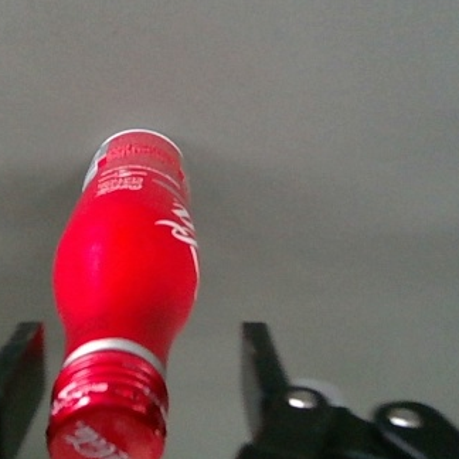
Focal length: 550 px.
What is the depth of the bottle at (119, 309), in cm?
16.1
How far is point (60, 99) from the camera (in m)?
0.28
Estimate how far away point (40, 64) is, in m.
0.27
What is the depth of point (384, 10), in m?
0.27
